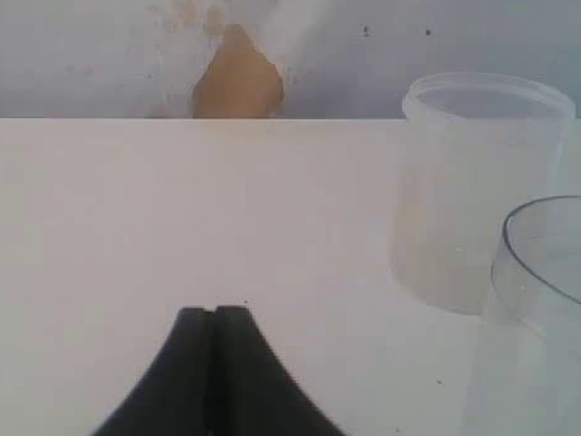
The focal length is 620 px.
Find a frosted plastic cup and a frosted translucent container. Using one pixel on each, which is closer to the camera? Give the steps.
Frosted plastic cup: pixel (486, 135), depth ≈ 35.2 cm
Frosted translucent container: pixel (536, 411), depth ≈ 24.4 cm
Compare the depths: 24.4 < 35.2
Closer to the camera: frosted translucent container
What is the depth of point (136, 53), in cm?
68.6
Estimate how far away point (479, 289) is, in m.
0.41
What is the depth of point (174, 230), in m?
0.50
